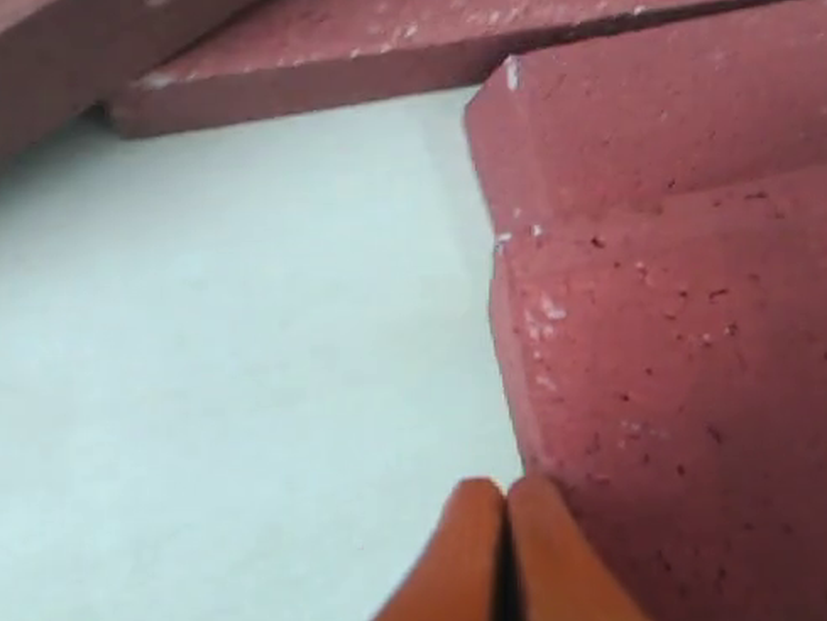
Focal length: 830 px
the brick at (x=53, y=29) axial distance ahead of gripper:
77mm
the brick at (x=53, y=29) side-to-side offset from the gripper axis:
90mm to the left
